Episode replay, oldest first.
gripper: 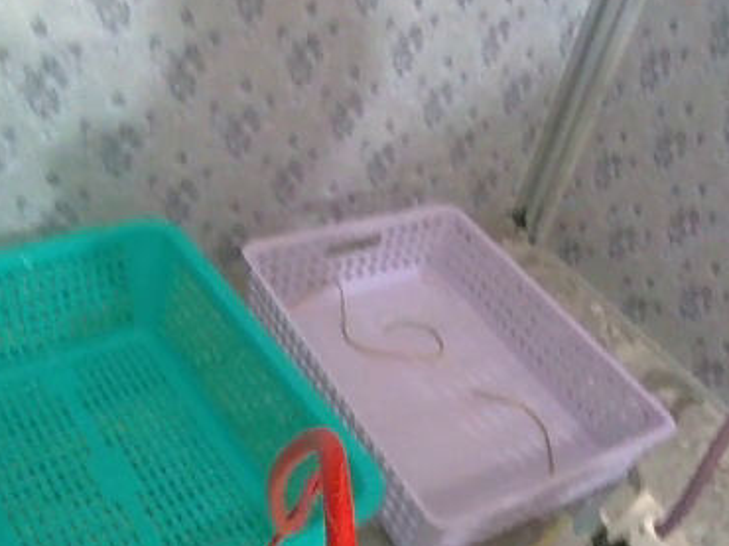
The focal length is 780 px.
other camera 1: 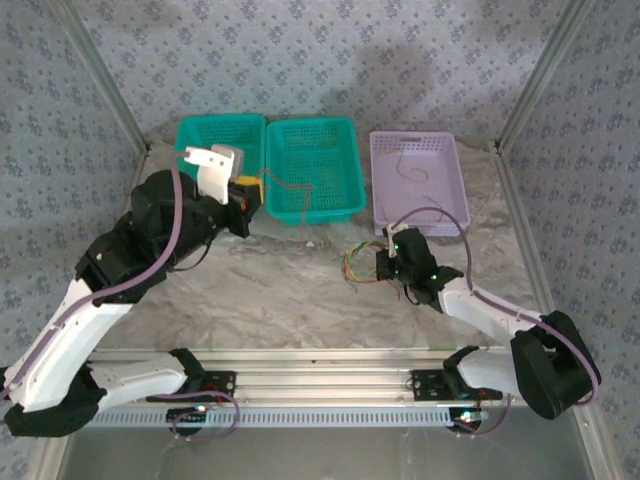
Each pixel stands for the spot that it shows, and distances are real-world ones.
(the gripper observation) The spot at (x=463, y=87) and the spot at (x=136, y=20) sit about 14.8 in from each other.
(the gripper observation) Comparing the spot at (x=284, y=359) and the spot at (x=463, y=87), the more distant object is the spot at (x=463, y=87).
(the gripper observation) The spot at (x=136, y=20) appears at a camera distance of 24.0 in.
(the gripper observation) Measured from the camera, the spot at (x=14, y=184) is 24.9 in away.
